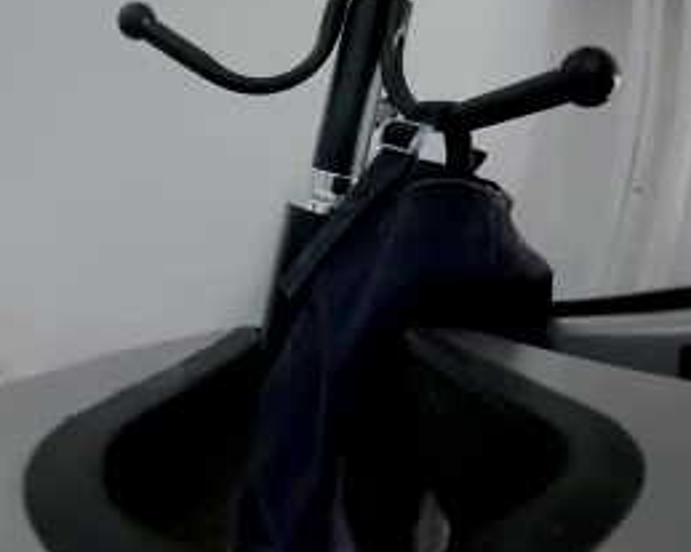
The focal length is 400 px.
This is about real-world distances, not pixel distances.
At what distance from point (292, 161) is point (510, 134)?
82.0cm

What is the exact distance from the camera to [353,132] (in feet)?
0.699

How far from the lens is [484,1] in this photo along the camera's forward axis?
39.03 inches

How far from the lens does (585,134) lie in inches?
53.93

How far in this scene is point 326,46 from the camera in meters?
0.196

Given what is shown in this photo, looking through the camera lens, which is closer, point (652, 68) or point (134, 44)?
point (134, 44)

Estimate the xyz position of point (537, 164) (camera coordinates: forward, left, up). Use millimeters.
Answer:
(1405, -733, 387)

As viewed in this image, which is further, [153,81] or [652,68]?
[652,68]

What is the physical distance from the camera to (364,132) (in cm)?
21.4

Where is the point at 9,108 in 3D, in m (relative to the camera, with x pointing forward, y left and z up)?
(0.549, 0.609, 0.253)

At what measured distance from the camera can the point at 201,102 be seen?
721 millimetres

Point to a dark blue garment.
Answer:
[374, 364]

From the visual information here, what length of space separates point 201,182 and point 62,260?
0.322m

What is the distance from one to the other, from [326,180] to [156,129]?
0.640 meters

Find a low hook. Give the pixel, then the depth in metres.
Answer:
(526, 97), 0.133 metres

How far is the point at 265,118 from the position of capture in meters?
0.802

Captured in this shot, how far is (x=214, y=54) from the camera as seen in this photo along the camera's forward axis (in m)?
0.691

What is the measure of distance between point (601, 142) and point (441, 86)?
2.544 feet

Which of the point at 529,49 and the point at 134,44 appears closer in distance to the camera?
the point at 134,44
